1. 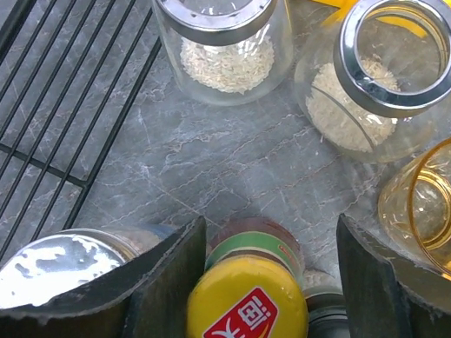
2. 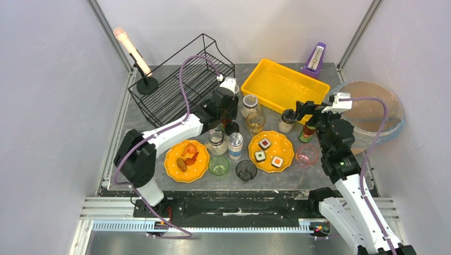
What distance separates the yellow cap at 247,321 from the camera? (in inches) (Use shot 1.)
3.7 inches
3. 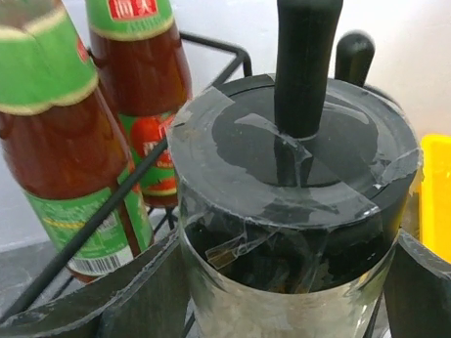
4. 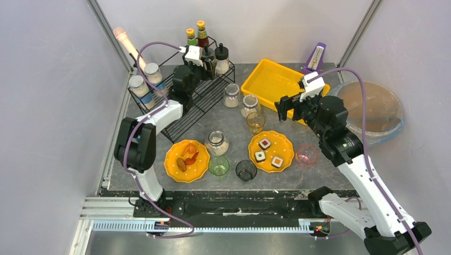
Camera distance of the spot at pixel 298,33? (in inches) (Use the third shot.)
3.2 inches
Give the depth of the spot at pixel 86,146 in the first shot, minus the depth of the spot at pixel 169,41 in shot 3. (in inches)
2.8 inches
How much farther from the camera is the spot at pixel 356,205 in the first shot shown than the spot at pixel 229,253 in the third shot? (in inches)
7.2 inches
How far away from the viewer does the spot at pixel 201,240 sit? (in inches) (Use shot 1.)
5.3 inches
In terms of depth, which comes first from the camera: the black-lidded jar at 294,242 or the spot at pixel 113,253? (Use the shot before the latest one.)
the black-lidded jar at 294,242
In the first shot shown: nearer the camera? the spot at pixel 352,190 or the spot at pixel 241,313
the spot at pixel 241,313
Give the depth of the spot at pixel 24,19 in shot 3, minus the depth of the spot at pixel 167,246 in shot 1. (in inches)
1.8 inches
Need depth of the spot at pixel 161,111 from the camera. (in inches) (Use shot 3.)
9.7 inches
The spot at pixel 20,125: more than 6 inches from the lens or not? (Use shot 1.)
yes
